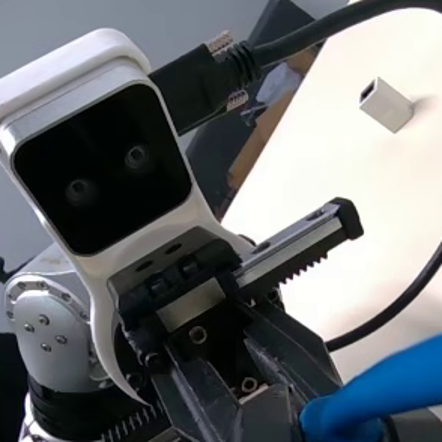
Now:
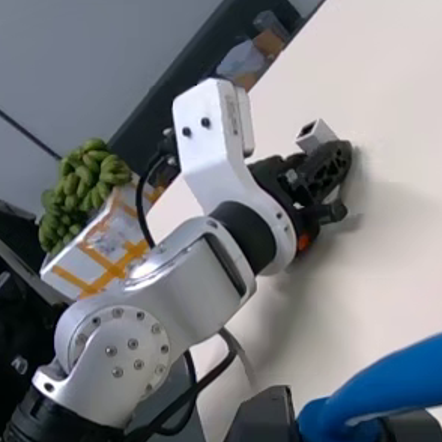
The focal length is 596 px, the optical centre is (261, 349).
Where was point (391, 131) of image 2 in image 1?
out of view
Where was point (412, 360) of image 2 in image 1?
on the gripper
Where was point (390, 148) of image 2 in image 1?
out of view
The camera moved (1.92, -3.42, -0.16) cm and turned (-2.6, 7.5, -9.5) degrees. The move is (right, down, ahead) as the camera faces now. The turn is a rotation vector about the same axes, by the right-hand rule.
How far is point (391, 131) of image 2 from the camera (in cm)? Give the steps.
In image 1: out of view, so can't triangulate
Depth by eye ≈ 38.9 cm
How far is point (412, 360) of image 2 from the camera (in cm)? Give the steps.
In image 1: it moves with the camera, so can't triangulate
Depth by eye ≈ 5.8 cm
